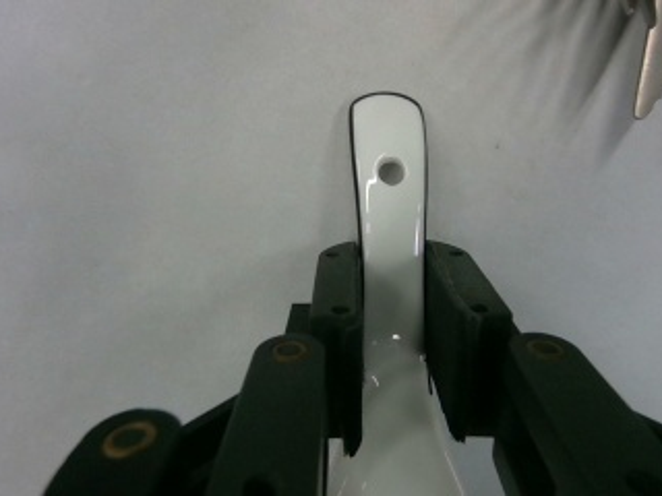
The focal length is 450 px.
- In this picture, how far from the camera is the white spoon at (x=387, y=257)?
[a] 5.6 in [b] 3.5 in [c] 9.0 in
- b
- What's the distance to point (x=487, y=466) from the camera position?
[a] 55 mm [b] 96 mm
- b
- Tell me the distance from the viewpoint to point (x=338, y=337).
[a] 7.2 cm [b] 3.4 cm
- a
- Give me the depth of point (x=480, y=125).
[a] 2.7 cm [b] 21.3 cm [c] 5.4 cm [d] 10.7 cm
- d
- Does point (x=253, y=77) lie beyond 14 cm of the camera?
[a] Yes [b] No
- b
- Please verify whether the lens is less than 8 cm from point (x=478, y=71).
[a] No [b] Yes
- a
